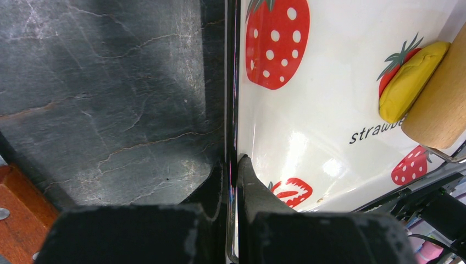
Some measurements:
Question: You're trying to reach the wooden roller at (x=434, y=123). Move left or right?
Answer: right

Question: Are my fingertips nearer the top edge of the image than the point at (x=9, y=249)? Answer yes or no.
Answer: Yes

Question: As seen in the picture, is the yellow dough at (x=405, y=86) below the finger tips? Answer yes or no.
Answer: No

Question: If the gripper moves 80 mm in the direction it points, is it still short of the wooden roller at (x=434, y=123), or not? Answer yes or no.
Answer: No

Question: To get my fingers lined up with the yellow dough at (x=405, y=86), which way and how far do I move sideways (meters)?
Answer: 0.13 to the right

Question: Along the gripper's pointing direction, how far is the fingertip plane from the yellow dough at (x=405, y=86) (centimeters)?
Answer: 6

